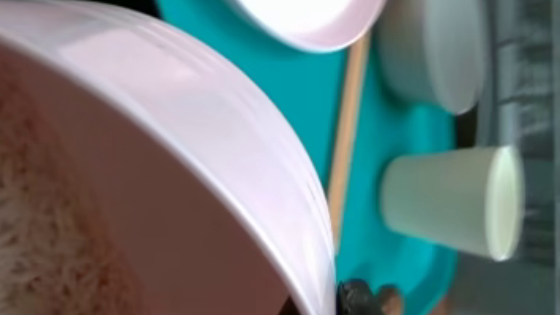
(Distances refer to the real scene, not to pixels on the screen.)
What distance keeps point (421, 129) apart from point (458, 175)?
97 millimetres

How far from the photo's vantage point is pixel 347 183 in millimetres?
336

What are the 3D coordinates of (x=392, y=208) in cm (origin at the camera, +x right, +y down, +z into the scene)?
(8.1, 3.7, 36.7)

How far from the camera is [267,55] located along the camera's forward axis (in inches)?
10.69

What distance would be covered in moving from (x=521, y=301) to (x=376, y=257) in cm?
18.0

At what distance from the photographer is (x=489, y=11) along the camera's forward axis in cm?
44.3

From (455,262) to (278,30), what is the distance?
32.6 centimetres

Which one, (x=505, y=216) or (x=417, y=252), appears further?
(x=417, y=252)

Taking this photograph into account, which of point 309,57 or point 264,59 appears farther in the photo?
point 309,57

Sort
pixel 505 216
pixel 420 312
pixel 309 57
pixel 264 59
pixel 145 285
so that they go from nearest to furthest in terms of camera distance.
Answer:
pixel 145 285, pixel 264 59, pixel 309 57, pixel 505 216, pixel 420 312

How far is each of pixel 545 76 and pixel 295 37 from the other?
0.894 feet

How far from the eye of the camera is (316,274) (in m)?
0.07

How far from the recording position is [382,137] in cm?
36.8

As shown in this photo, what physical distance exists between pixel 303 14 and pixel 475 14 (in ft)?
0.62

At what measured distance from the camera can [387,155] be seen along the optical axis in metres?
0.38

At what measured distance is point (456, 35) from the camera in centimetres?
40.8

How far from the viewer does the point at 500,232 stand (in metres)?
0.33

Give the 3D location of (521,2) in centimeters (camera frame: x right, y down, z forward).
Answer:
(21.4, -13.8, 42.6)

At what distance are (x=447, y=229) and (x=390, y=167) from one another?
61 mm

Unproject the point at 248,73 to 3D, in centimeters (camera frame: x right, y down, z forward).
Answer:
(-1.5, -4.3, 26.0)

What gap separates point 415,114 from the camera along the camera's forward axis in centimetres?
40.8

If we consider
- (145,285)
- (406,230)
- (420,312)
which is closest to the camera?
(145,285)

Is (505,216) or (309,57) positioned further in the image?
(505,216)
